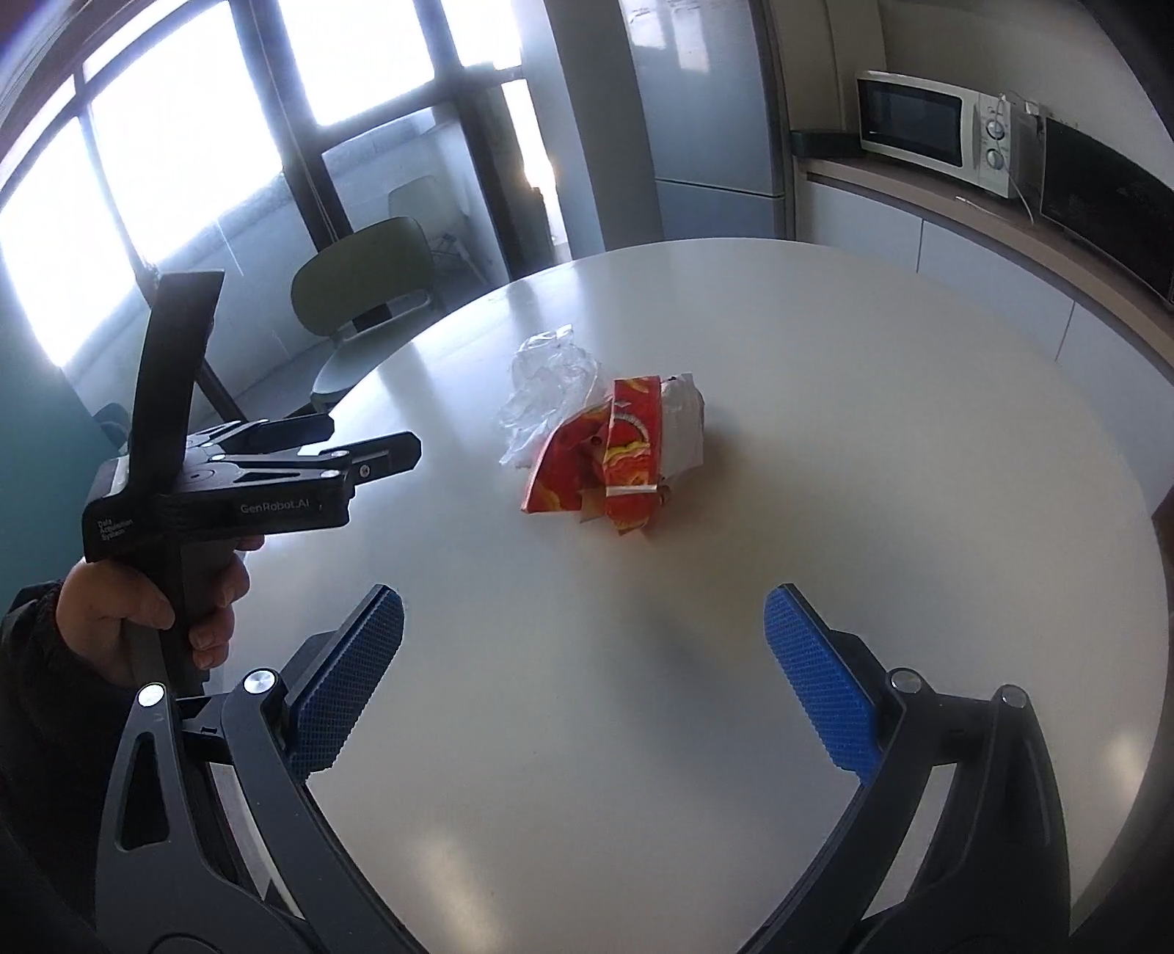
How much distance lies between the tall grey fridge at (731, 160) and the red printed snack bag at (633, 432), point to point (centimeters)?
113.7 cm.
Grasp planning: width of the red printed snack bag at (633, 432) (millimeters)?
26 mm.
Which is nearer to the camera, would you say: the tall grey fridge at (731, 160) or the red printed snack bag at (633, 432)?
The red printed snack bag.
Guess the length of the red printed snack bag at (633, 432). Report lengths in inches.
3.0 in.
